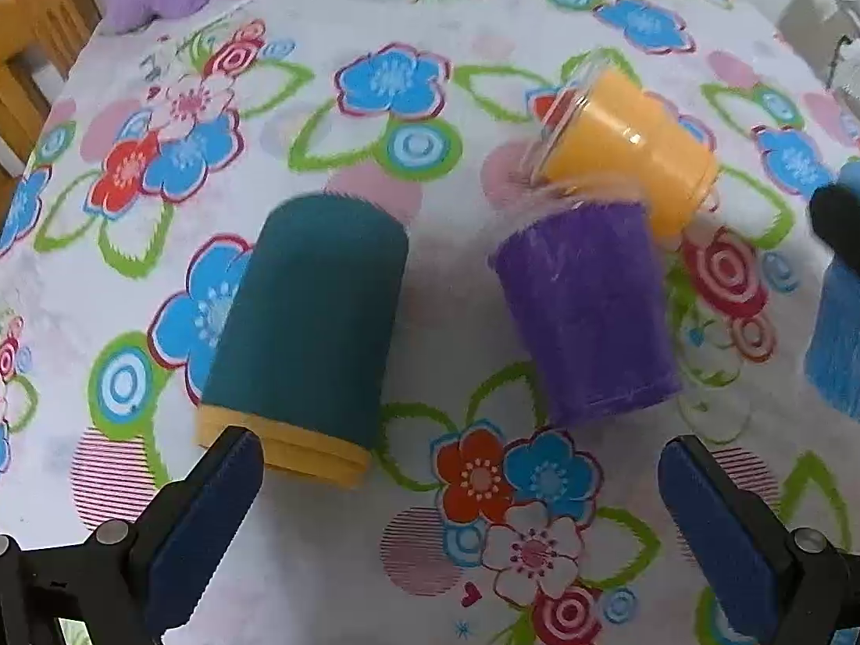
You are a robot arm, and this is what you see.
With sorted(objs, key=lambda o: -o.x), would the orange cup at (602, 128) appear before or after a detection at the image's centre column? before
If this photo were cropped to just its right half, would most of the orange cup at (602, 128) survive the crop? yes
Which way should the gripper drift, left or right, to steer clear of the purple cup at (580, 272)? left
